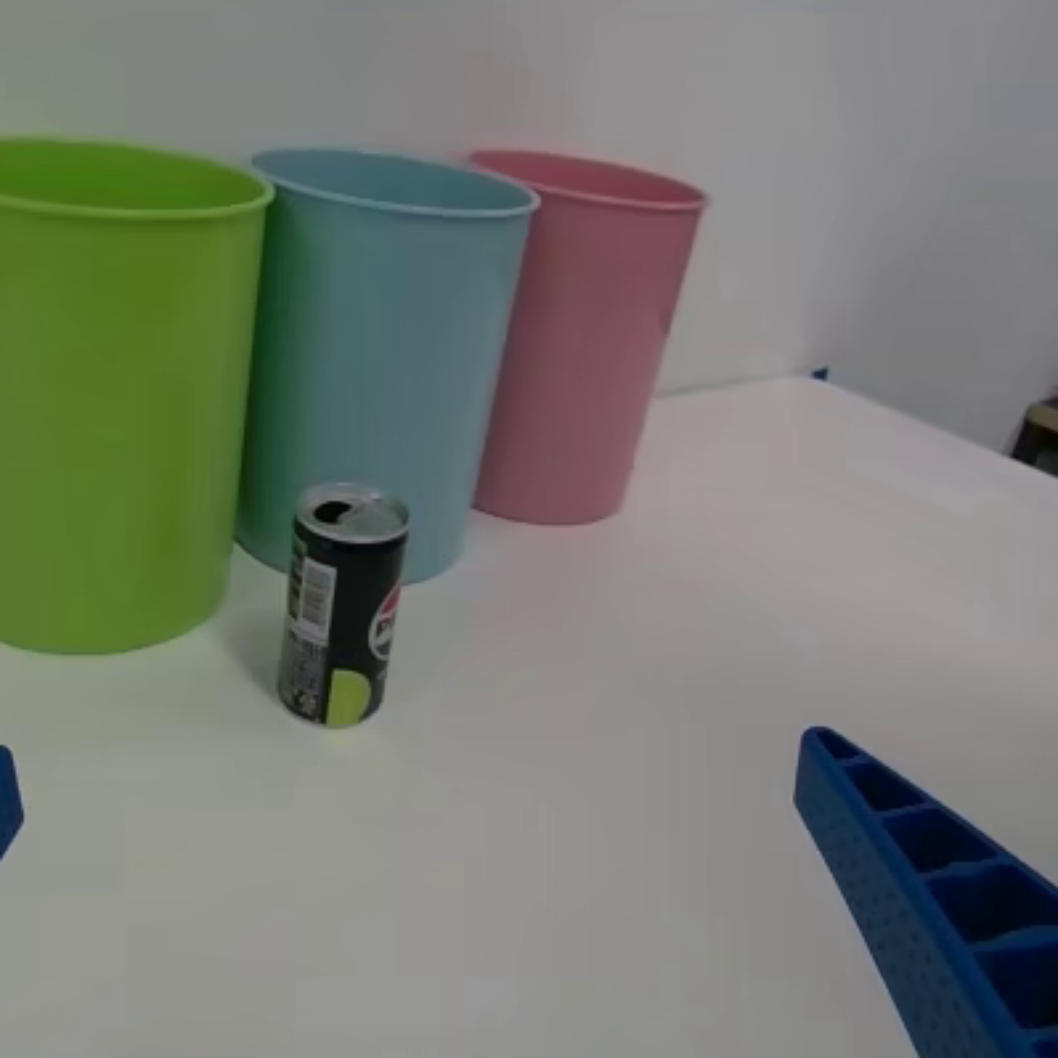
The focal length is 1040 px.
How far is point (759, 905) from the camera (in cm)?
41.4
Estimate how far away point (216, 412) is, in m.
0.50
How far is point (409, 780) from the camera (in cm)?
45.8
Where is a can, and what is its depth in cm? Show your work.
Position in the image: (348, 608)
Opposite edges: (324, 724), (356, 490)
Apparent size = sqrt((356 - 324)^2 + (724 - 490)^2) = 236 px
Actual size: about 11.0 cm
Depth = focal length * actual size / apparent size = 1040 * 11.0 / 236 = 48.5 cm
